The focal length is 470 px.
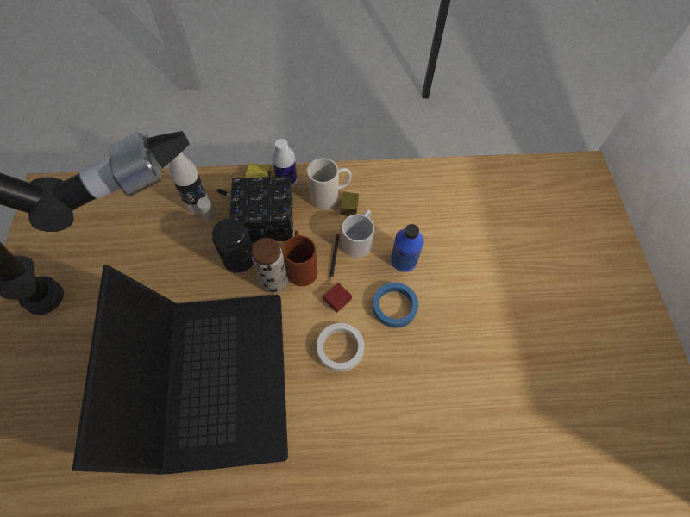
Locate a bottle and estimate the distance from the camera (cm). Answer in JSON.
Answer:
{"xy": [187, 182], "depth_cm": 107.3}

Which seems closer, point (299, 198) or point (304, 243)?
point (304, 243)

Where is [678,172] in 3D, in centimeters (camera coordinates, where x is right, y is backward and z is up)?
(72.6, -102.7, 18.7)

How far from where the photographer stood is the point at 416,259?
107.5 centimetres

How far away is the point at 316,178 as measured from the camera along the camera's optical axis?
1.186m

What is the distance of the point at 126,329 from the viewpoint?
0.882 metres

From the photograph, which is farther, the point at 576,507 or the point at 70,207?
the point at 576,507

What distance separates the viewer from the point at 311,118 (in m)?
2.491

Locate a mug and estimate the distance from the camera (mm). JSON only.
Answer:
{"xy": [300, 253], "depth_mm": 1094}

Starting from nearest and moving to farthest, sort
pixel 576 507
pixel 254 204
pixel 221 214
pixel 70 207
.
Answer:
pixel 70 207 < pixel 576 507 < pixel 254 204 < pixel 221 214

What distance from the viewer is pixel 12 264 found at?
3.009ft

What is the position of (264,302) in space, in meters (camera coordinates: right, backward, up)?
(-0.181, -1.060, -0.100)

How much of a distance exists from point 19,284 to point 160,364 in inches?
12.70

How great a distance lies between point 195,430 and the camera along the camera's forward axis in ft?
3.050

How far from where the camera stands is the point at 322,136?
2.433 meters

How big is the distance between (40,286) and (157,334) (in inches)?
11.46

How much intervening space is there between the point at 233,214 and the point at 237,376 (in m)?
0.359

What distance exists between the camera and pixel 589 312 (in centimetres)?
107.5

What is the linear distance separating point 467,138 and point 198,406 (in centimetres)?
198.6
